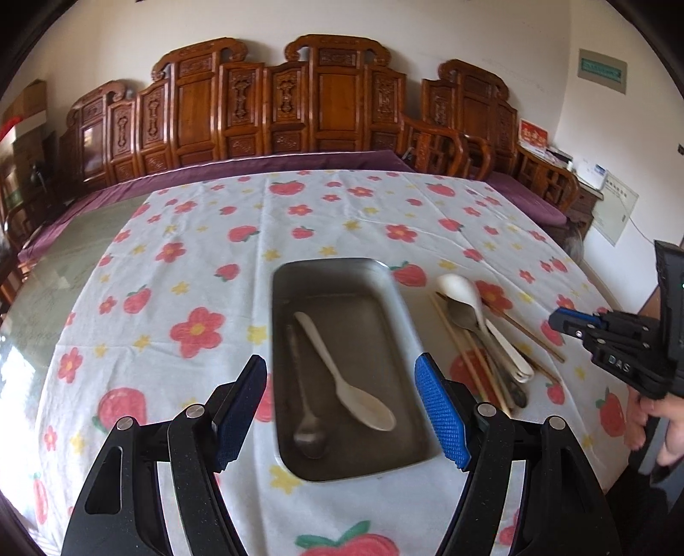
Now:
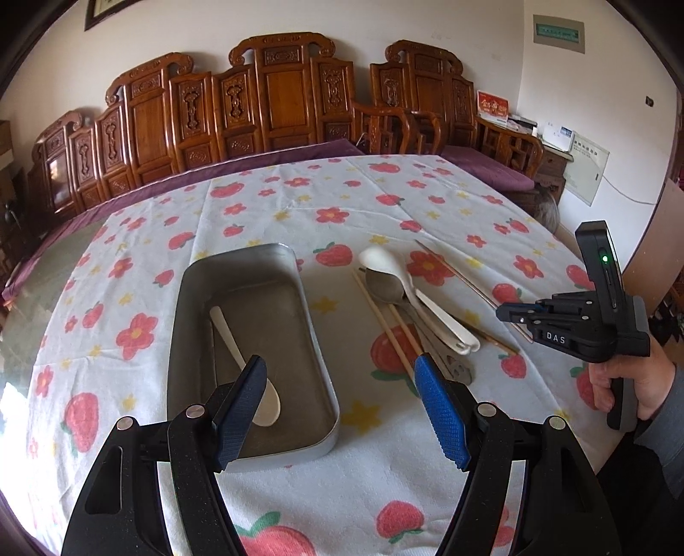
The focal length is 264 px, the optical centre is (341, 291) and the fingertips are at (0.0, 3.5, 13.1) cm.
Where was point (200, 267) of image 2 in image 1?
[288, 271]
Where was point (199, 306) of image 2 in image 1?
[276, 309]
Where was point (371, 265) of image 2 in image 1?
[452, 294]
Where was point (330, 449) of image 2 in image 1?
[419, 460]
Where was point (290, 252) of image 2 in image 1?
[384, 269]
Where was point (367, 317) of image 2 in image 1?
[444, 339]
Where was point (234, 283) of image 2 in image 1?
[314, 291]
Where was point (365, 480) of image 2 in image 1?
[445, 487]
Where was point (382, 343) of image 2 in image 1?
[458, 365]
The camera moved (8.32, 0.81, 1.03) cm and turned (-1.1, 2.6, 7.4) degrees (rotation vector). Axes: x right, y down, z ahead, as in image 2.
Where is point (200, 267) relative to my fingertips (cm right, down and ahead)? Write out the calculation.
Same point in image 1: (288, 271)
Lens distortion: too large to triangulate
Estimated depth ~ 25.7 cm
Right of the camera ~ -15.3 cm
Down from the camera ~ -2.6 cm
From the fingertips = (right, down, depth) - fingertips = (-15.3, -2.6, 25.7) - (0.0, 3.5, 13.1) = (-15.3, -6.1, 12.6) cm
Between the fingers? no
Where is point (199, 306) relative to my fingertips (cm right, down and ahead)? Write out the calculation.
Same point in image 1: (276, 309)
Lens distortion: too large to triangulate
Estimated depth ~ 26.7 cm
Right of the camera ~ -16.0 cm
Down from the camera ~ 1.7 cm
From the fingertips = (right, down, depth) - fingertips = (-16.0, 1.7, 26.7) - (0.0, 3.5, 13.1) = (-16.0, -1.8, 13.6) cm
Between the fingers? no
